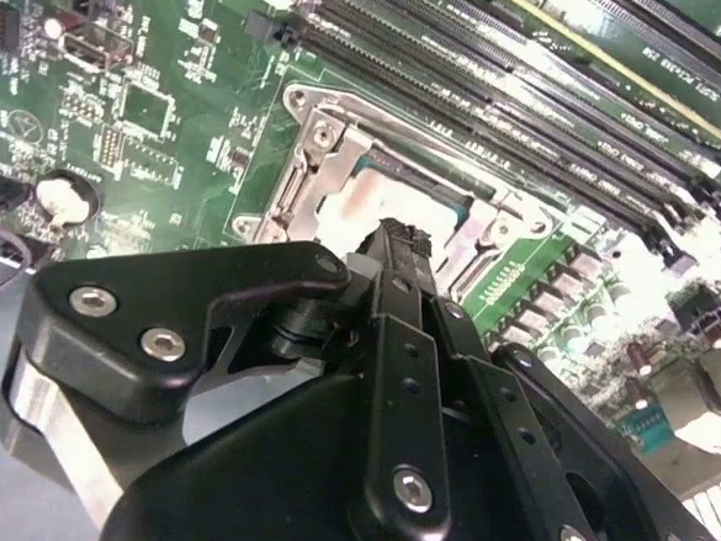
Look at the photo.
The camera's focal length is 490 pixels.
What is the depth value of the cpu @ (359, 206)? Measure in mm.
170 mm

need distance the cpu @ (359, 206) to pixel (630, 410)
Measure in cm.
16.4 cm

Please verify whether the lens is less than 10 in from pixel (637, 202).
Yes

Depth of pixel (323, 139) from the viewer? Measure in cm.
15.9 cm

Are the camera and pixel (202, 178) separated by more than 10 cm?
Yes

